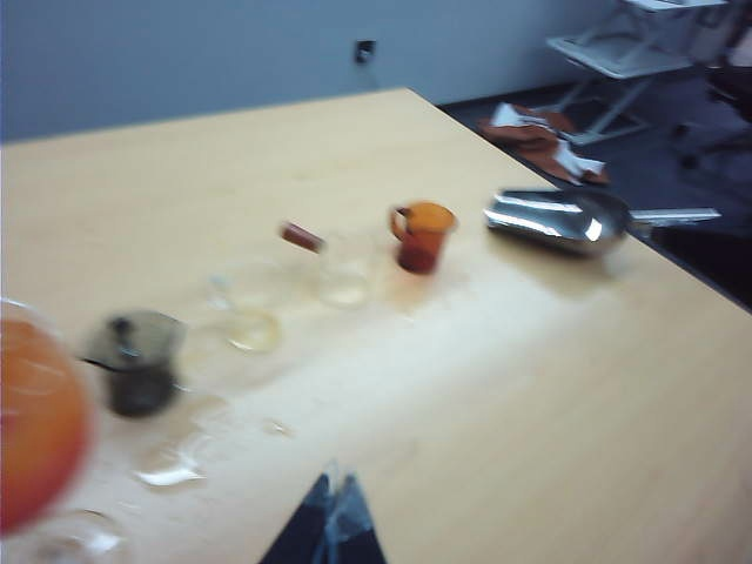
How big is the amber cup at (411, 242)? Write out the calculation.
Real size ~ 8.0 cm
Opposite edges: (401, 267), (430, 202)
Size in pixels = sqrt((430 - 401)**2 + (267 - 202)**2) = 71 px
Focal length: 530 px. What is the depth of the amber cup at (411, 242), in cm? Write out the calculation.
Depth = focal length * real size / size in pixels = 530 * 8.0 / 71 = 59.7 cm
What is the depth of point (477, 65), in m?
2.818
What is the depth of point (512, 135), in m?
2.685
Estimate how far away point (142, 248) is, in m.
0.548
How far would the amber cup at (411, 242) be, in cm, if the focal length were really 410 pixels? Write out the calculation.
Depth = focal length * real size / size in pixels = 410 * 8.0 / 71 = 46.2 cm
